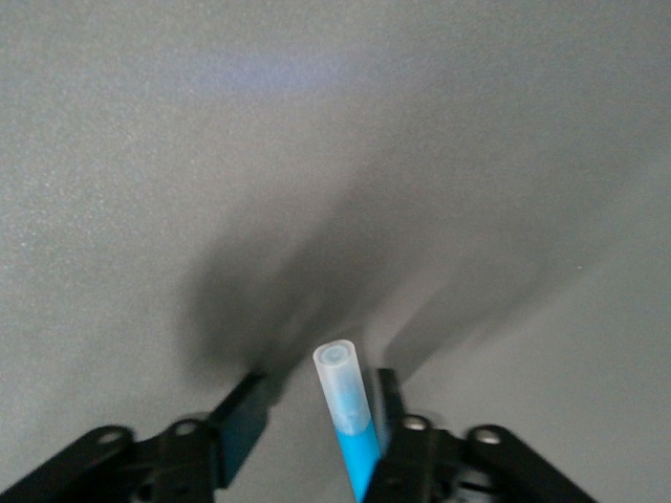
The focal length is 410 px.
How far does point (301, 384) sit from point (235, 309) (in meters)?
0.04

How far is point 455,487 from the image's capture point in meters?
0.10

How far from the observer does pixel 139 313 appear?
128 mm

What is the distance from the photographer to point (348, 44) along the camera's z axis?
0.367ft

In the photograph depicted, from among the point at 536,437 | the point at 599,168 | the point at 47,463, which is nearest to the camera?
the point at 47,463

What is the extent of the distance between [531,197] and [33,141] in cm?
15.2

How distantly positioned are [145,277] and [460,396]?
0.13 meters

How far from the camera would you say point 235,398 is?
13.4cm

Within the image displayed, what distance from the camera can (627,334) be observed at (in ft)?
0.58

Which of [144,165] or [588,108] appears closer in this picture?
[144,165]

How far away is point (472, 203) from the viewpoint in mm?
138

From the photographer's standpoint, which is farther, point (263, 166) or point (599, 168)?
point (599, 168)

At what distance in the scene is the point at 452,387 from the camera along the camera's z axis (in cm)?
16.7

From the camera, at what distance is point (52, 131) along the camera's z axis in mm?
105

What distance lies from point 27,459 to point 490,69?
0.20 metres

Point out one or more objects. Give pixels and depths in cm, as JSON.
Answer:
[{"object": "tilted blue marker", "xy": [350, 413], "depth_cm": 15.0}]

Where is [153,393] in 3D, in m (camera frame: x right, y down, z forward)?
(-0.064, 0.049, 0.139)

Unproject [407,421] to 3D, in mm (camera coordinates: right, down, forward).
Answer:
(20, 49, 116)
